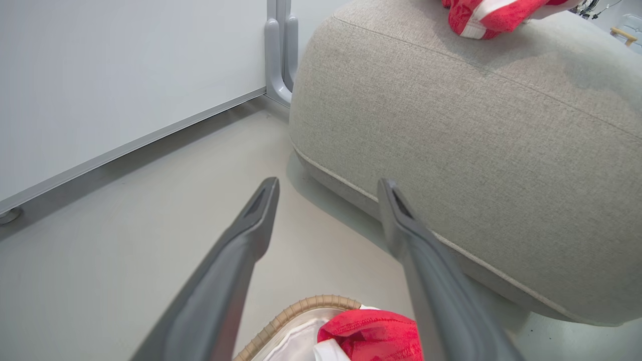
Of point x=397, y=36 and point x=257, y=329, nearest the camera position is point x=397, y=36.
Of the white wall panel at x=100, y=75 and point x=301, y=177, nearest the camera position is the white wall panel at x=100, y=75.
Of point x=334, y=281 and point x=583, y=113, nearest the camera position is point x=583, y=113.
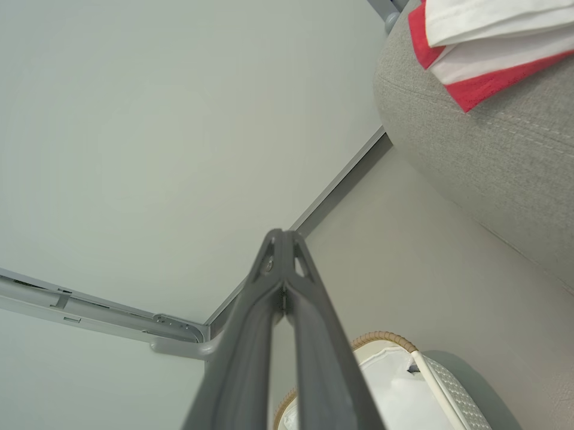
Of point x=521, y=388 and the clothing at x=489, y=89, nearest the camera position is the clothing at x=489, y=89.
Of the seat at x=549, y=180 and point x=39, y=148, nearest the camera position is the seat at x=549, y=180.
Of point x=172, y=386 and point x=103, y=186, nearest the camera position is point x=103, y=186.
